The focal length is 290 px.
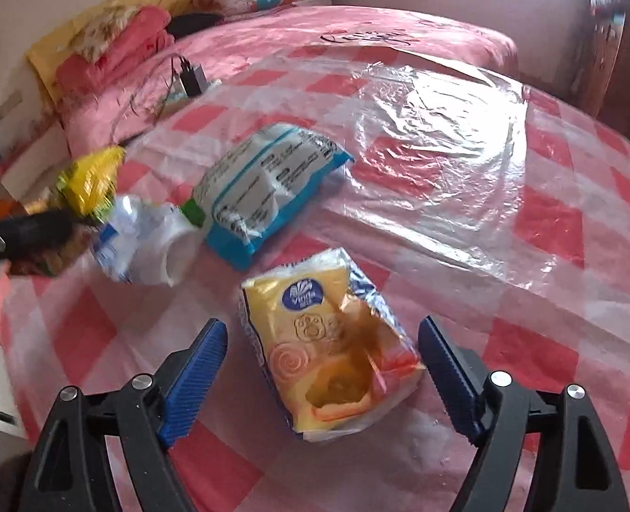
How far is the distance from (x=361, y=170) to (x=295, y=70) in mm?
234

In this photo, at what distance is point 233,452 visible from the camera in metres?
0.098

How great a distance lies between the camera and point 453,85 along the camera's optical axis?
25.6 cm

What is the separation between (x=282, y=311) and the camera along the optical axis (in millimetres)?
111

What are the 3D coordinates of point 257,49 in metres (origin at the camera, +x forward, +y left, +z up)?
(0.744, 0.193, 0.659)

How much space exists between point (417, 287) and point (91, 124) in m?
1.065

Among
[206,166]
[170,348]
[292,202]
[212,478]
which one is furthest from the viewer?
[206,166]

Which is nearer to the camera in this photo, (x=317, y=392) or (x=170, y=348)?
(x=317, y=392)

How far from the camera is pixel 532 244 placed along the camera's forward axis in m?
0.134

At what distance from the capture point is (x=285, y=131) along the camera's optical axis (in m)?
0.161

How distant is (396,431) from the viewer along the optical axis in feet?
0.318

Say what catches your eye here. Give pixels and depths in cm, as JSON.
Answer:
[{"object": "torn yellow wrapper", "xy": [328, 348], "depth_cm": 10.4}, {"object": "crumpled white wrapper", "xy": [150, 241], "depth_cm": 14.1}, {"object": "blue-white packet", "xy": [267, 184], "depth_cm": 14.9}, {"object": "table", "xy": [557, 311], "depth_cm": 10.9}]

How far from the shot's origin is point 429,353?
0.098m

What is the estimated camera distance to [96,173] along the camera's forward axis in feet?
0.369

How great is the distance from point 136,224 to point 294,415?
0.147 metres

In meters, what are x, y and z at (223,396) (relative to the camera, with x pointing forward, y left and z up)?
(0.113, 0.041, -0.063)

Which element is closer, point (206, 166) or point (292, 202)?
point (292, 202)

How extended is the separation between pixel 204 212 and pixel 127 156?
0.645ft
